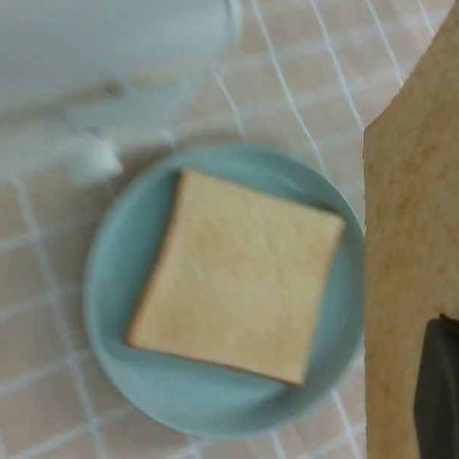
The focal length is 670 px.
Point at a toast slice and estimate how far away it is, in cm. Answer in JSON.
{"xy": [229, 307], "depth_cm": 39.7}
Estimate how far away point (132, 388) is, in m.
0.374
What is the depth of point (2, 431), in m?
0.352
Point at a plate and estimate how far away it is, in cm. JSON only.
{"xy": [216, 402], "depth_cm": 39.5}
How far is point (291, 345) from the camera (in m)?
0.407
